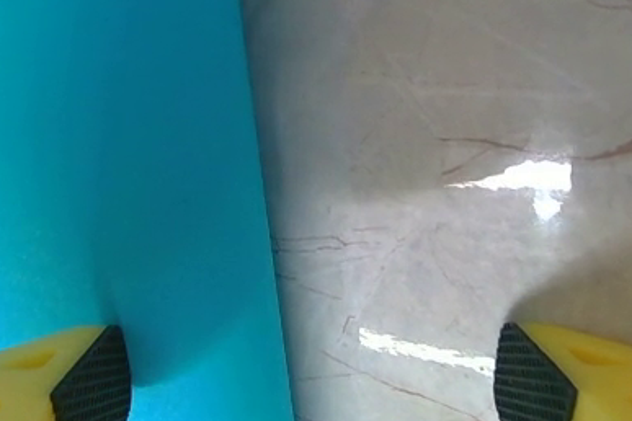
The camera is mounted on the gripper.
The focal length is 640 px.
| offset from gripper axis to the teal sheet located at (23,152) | 42 millimetres to the left, 26 millimetres up |
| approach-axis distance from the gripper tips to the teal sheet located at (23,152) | 14 millimetres |
